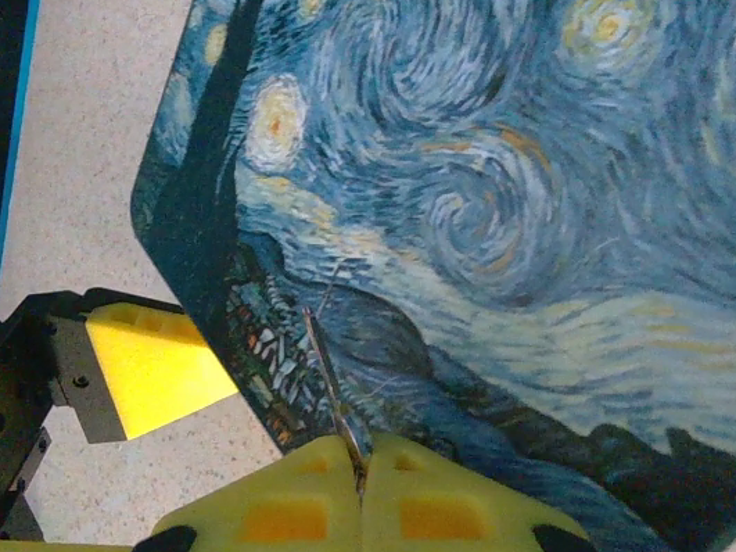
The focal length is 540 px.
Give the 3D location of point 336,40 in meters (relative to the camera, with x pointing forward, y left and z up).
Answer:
(0.115, 0.007, 0.050)

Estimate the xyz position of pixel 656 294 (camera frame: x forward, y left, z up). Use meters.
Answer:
(0.072, -0.038, -0.002)

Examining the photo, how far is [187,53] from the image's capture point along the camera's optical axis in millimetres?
158

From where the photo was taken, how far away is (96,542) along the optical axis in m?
0.365

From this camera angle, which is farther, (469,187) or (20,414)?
(20,414)

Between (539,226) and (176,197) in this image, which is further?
(176,197)

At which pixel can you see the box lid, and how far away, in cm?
(505, 176), 8.7 cm

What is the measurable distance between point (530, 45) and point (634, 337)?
0.155ft

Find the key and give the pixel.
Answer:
[329,377]

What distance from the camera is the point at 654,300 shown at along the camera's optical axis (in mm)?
72

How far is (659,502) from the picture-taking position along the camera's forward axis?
0.071 m

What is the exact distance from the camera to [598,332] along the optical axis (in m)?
0.077

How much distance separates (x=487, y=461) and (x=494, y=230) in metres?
0.037

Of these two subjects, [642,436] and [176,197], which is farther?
[176,197]

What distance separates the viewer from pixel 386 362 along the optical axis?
0.103 meters

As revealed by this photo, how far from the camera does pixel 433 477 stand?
0.250 feet

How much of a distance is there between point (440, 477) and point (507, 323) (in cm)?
2.6

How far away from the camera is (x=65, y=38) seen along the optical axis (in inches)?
17.95

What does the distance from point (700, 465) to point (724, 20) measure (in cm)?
5.5
